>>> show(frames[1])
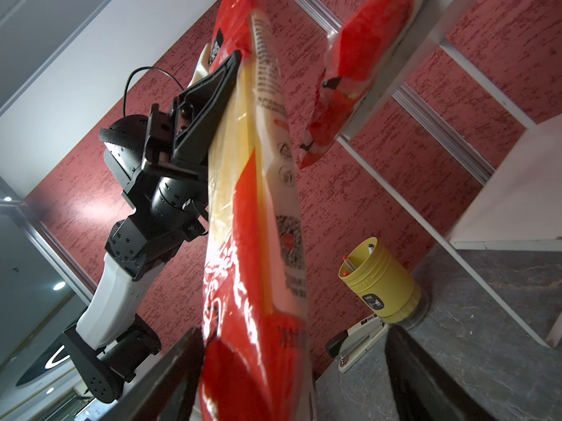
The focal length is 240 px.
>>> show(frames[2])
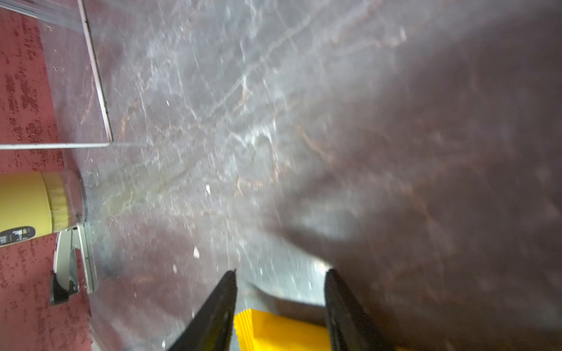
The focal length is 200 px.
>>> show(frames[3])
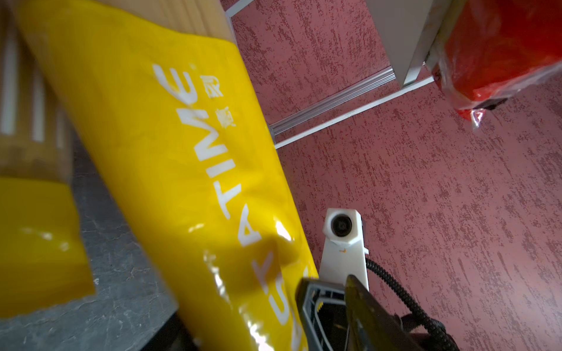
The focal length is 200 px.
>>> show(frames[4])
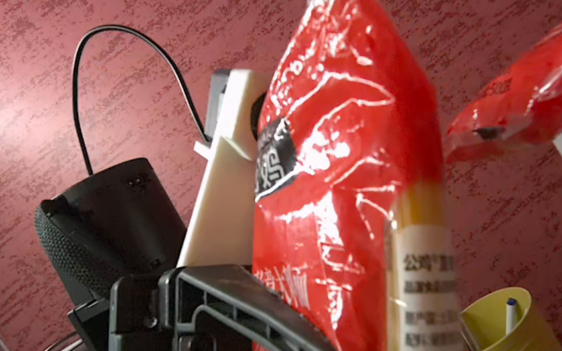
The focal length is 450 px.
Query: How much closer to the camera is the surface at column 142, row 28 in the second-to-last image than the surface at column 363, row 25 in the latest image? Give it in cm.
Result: 4.6 cm.
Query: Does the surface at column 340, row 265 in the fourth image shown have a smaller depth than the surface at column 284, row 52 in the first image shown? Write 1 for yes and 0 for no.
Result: 1
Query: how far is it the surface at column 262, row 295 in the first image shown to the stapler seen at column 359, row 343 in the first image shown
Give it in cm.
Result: About 54.9 cm.
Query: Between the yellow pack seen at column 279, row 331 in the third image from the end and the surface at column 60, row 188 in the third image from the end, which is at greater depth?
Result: The surface at column 60, row 188 in the third image from the end.
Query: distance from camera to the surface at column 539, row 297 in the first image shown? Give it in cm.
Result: About 30.9 cm.
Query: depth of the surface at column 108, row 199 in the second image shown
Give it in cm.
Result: About 29.3 cm.
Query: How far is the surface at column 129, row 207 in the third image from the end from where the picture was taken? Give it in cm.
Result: About 24.8 cm.
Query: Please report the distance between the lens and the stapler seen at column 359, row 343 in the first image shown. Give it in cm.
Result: About 53.9 cm.
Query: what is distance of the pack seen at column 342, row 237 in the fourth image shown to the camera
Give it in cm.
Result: About 11.2 cm.
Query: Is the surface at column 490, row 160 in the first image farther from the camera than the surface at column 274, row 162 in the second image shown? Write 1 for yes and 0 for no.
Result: 1
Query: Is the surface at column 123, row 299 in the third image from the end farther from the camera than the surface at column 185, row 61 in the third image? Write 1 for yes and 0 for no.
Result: 1
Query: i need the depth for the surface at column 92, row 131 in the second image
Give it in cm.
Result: About 30.0 cm.
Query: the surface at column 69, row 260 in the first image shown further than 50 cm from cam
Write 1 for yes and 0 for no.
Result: 1
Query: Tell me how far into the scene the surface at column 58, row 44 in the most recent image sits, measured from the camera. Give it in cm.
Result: About 70.0 cm.
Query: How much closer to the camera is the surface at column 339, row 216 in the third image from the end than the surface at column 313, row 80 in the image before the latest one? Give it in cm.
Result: 57.5 cm.
